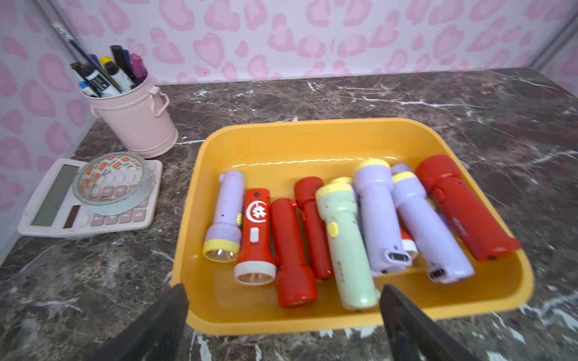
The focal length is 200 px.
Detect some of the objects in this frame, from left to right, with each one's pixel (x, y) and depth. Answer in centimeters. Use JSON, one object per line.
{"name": "pink calculator", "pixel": [53, 210], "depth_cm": 27.3}
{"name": "marker pen", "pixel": [85, 89], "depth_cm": 28.7}
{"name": "marker pen", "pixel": [105, 88], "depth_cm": 28.4}
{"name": "marker pen", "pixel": [119, 57], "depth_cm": 28.9}
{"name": "marker pen", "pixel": [125, 84], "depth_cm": 28.9}
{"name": "pink metal bucket", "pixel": [139, 117], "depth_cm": 31.4}
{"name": "marker pen", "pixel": [140, 72], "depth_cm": 30.9}
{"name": "purple flashlight", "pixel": [222, 240], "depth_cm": 23.5}
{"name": "red flashlight", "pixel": [255, 265], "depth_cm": 21.7}
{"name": "yellow plastic tray", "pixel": [272, 157], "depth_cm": 34.7}
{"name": "red flashlight", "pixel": [296, 284], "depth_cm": 21.3}
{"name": "red flashlight", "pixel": [305, 189], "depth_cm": 27.7}
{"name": "purple flashlight", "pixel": [374, 183], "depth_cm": 24.1}
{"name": "purple flashlight", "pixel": [448, 263], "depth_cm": 20.9}
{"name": "red flashlight", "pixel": [485, 239], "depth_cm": 20.0}

